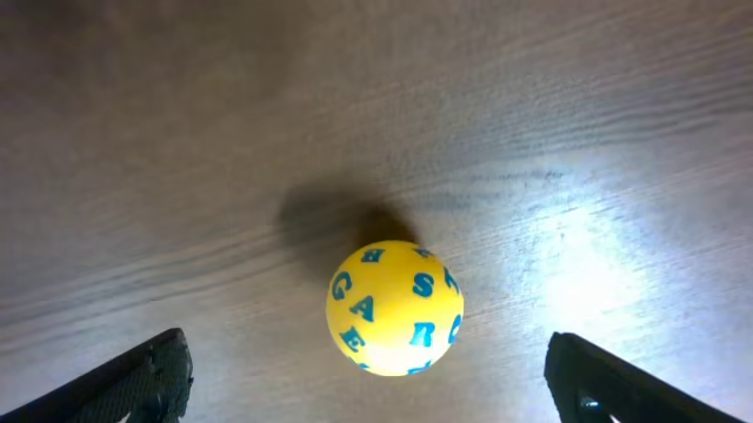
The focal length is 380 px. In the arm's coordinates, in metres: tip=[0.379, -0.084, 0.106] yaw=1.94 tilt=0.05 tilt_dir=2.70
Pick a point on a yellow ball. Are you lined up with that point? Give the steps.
Yellow ball: at (393, 295)
Where the gripper would land: (367, 191)
Error right in the picture ≈ 0.010 m
Error up in the picture ≈ -0.027 m
Picture right, in the arm's axes = (cos(yaw), sin(yaw)) = (cos(1.94), sin(1.94)) = (-0.361, 0.933)
Picture up, in the arm's axes = (-sin(yaw), cos(yaw)) = (-0.933, -0.361)
Move = error right × picture right + error up × picture up = 0.010 × (-0.361, 0.933) + (-0.027) × (-0.933, -0.361) = (0.022, 0.019) m
Goal = tip + move = (0.379, -0.084) + (0.022, 0.019) = (0.401, -0.065) m
Distance to move = √(0.022² + 0.019²) = 0.029 m
Lined up (within 0.02 m)? 0.029 ≥ 0.02, so no
